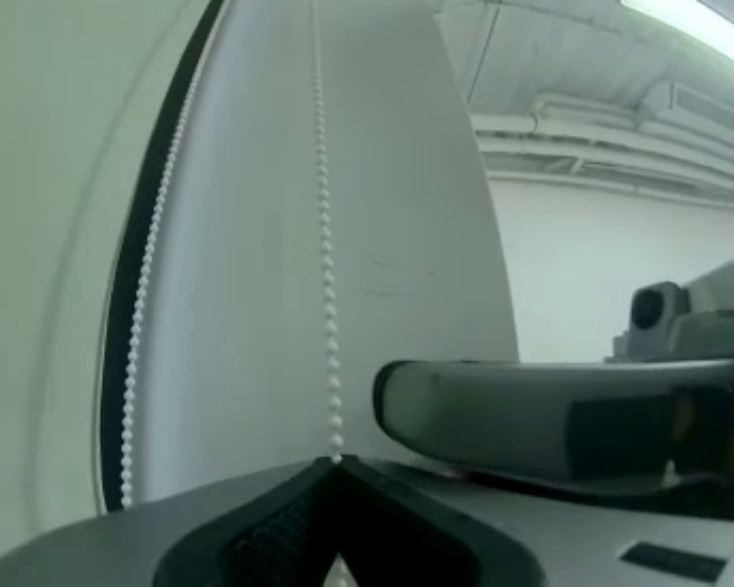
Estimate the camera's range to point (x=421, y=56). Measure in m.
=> Roughly 0.239 m
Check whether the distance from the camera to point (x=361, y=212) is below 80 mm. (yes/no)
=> No
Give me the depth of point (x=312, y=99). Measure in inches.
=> Roughly 8.9 in
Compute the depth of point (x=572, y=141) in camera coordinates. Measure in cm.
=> Roughly 169.3 cm
